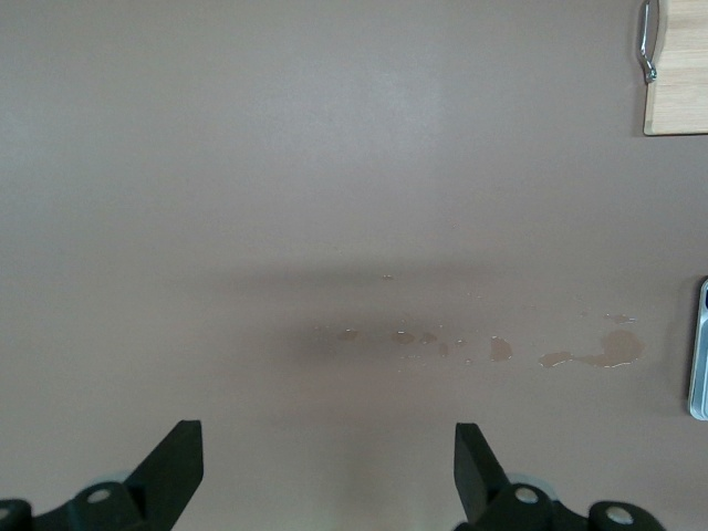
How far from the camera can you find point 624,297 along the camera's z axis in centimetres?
56.7

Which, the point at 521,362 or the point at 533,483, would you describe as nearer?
the point at 521,362

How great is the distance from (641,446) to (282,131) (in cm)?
66.2

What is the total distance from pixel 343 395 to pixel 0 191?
0.521 m

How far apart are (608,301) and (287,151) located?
46.5 cm

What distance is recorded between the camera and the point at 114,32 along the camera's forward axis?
0.506 metres

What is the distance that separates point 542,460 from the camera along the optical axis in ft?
2.029

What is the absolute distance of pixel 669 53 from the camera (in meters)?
0.496

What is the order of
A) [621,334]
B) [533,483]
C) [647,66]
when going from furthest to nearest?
1. [533,483]
2. [621,334]
3. [647,66]

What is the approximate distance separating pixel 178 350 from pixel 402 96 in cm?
44.5

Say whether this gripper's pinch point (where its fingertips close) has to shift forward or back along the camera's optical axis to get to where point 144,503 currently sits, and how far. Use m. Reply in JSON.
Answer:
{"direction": "back", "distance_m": 0.050}

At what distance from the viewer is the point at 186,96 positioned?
520mm

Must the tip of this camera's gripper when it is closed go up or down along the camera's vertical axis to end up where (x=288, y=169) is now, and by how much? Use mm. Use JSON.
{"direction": "up", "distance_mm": 188}

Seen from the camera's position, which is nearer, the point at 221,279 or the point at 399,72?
the point at 399,72

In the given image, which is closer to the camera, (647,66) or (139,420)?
(647,66)

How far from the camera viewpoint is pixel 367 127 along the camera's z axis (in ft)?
1.723

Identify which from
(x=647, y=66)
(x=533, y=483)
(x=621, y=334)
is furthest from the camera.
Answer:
(x=533, y=483)

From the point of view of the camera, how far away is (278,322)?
22.80 inches

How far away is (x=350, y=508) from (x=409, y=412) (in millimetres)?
181

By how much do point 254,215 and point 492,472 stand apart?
48.3 cm

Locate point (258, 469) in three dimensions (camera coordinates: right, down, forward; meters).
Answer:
(-0.146, 0.293, 0.626)

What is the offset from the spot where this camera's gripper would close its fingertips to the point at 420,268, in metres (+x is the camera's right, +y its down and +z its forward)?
(0.093, -0.065, 0.397)

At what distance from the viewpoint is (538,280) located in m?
0.563

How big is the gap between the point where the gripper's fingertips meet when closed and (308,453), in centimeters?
50.2

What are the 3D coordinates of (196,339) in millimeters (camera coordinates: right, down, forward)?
(-220, 94, 585)

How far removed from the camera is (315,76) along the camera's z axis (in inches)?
20.21

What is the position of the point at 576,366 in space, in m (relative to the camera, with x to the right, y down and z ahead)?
(0.303, 0.133, 0.588)
